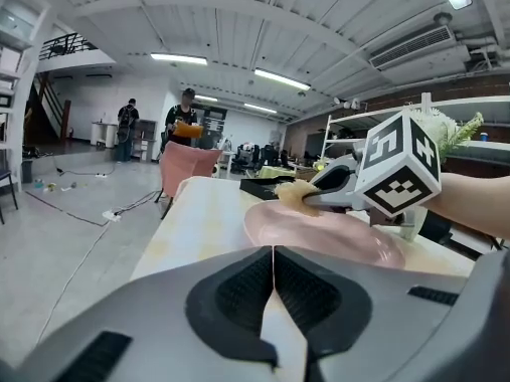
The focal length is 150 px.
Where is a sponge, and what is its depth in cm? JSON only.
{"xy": [294, 195], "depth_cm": 26.1}
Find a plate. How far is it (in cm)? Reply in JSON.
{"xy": [322, 229], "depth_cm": 28.3}
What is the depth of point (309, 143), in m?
4.405
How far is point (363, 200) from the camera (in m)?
0.158
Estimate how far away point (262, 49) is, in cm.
248.2
